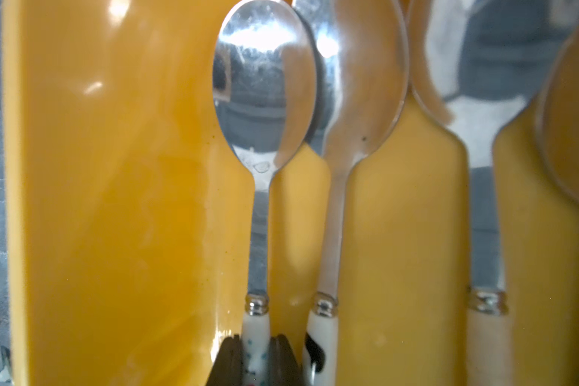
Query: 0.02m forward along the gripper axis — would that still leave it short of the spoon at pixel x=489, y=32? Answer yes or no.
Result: no
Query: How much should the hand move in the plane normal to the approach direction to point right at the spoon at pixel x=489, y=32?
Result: 5.4cm right, 9.5cm up
